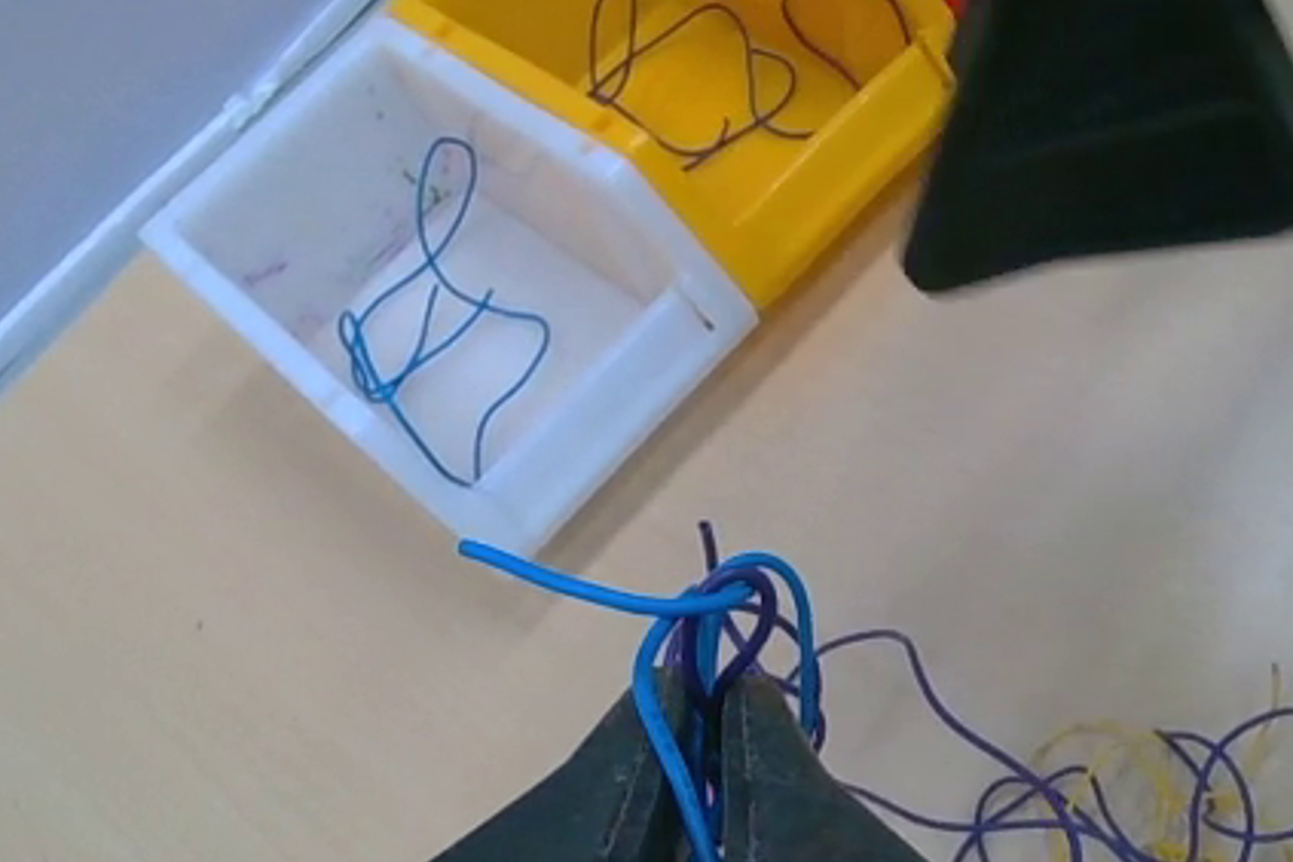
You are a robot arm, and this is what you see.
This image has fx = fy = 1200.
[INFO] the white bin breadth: 11.7 centimeters
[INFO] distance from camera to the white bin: 43.9 centimeters
